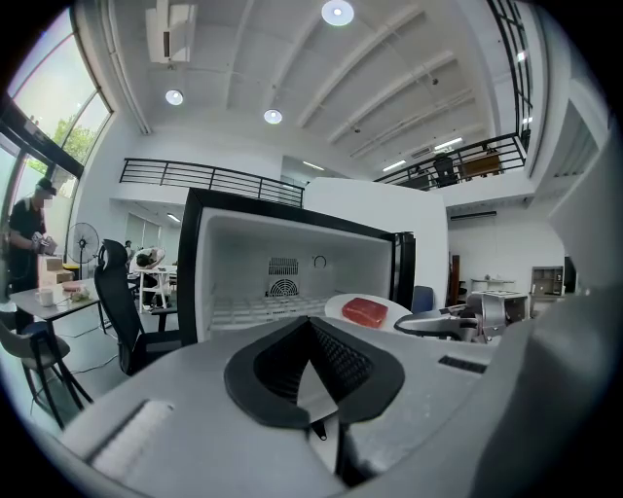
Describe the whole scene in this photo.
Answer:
This is a wide fisheye view of a bright, two-level indoor space with white walls, round ceiling lights and black railings on the upper level. An open box-like appliance with a black frame stands in the middle, with a piece of red meat on a plate beside it. On the left, a person in dark clothes and a cap stands near a table by tall windows.
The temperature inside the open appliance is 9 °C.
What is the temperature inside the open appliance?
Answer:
9 °C
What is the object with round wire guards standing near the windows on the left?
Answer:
It is an electric fan.
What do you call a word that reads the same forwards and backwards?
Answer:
It is called a palindrome.
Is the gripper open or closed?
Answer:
The gripper's state isn't clear from this view.
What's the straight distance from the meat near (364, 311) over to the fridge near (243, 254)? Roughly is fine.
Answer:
roughly 0.3 m
